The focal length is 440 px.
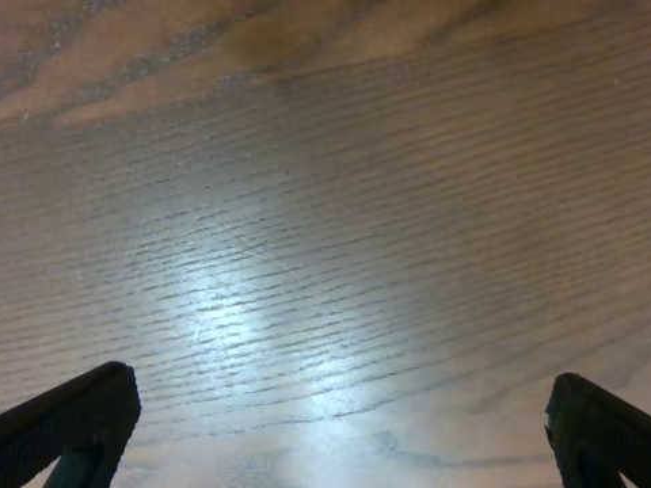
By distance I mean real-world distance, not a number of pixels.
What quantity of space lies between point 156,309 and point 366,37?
147 millimetres

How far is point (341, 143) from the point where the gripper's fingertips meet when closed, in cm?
10.9

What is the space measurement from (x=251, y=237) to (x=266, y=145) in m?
0.040

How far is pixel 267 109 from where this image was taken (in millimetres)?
169

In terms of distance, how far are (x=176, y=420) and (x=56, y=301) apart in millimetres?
84

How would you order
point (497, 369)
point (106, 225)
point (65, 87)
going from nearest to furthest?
point (65, 87) → point (106, 225) → point (497, 369)

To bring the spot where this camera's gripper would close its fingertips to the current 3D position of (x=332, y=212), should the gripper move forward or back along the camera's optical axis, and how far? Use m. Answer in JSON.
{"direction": "forward", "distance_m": 0.090}

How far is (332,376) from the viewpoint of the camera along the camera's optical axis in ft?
0.715

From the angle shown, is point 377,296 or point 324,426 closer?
point 377,296

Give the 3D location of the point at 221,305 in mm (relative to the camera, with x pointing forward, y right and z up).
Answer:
(202, -47, -28)

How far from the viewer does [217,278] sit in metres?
0.197

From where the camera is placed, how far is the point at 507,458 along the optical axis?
24.0 centimetres

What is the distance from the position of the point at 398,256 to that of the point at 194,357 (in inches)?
4.26

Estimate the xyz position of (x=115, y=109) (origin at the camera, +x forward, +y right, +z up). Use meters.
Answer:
(0.169, -0.080, 0.052)

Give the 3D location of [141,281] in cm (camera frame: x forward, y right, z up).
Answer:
(19.7, -8.1, -1.6)

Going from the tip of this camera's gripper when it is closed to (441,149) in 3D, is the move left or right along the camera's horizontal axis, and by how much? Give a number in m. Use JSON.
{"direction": "right", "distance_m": 0.044}

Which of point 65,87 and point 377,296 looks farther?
point 377,296

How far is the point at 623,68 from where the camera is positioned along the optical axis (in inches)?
6.42

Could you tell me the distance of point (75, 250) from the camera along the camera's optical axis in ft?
0.629

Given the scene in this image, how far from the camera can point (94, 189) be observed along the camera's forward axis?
0.181 m

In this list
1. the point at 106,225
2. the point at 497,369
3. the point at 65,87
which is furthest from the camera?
the point at 497,369

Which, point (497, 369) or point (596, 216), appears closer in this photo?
point (596, 216)

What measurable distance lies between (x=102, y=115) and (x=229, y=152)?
0.163ft

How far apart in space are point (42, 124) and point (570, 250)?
22.5 centimetres

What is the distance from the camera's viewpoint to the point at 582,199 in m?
0.183

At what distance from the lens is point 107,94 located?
0.167m

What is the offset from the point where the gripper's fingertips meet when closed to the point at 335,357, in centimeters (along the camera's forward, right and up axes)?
(11.9, 0.2, -2.0)
